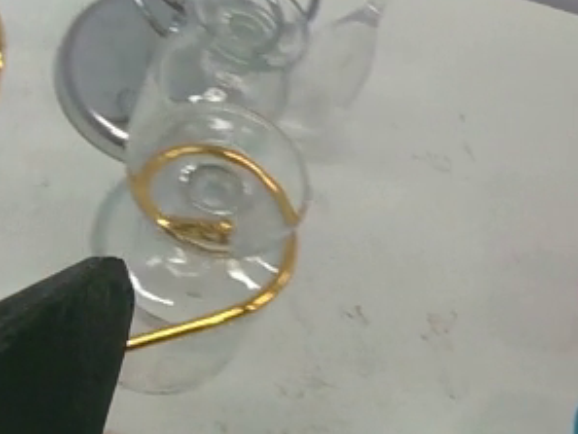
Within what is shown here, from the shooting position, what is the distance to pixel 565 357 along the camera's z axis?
673 mm

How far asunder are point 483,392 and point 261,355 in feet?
0.578

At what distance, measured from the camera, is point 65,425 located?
129 mm

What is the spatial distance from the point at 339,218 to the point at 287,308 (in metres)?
0.086

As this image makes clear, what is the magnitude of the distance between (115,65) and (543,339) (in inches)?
15.58

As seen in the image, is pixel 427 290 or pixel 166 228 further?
pixel 427 290

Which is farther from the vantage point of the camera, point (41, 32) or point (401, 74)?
point (401, 74)

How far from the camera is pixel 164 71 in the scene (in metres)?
0.402

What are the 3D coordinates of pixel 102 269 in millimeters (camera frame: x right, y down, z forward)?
(-30, 8, 144)

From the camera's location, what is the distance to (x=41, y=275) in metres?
0.575

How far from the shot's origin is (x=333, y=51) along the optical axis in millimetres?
568

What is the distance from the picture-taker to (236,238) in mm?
262

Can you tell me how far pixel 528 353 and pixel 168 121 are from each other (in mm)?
475

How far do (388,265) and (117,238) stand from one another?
404 millimetres

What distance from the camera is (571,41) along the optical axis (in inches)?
32.20

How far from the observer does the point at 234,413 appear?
576mm

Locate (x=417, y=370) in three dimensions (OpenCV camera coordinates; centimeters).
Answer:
(9.7, 11.5, 62.8)

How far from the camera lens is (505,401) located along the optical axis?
641 millimetres

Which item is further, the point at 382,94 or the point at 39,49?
the point at 382,94

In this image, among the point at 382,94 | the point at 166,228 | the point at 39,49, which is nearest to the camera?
the point at 166,228

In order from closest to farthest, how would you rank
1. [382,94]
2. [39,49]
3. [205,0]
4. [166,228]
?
[166,228], [205,0], [39,49], [382,94]

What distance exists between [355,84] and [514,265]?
0.219 metres

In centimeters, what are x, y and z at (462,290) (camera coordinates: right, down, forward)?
(14.0, 5.9, 66.7)
